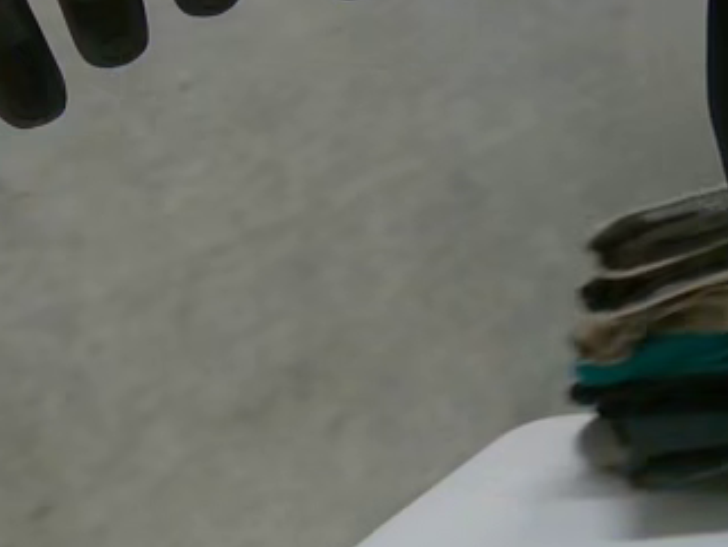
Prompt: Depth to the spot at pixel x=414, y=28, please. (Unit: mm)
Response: 1019 mm

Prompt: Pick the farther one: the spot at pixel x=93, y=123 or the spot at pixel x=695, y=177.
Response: the spot at pixel x=695, y=177

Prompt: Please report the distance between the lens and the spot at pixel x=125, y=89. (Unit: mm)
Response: 765 mm

